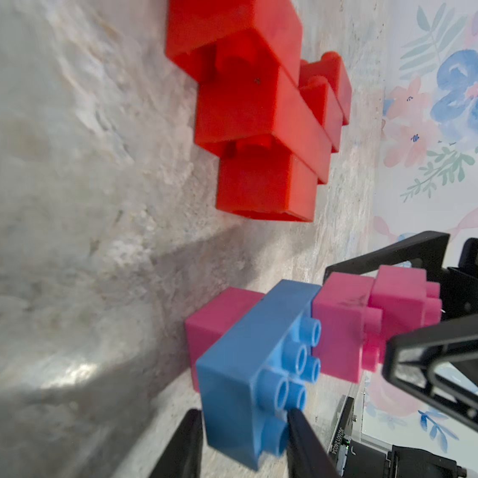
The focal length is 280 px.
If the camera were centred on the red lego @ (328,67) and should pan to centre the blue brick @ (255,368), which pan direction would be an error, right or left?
Right.
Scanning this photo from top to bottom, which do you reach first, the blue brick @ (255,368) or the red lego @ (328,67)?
The red lego.
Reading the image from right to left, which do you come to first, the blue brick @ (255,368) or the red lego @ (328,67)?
The red lego.
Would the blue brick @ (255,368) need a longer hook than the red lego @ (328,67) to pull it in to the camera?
No.
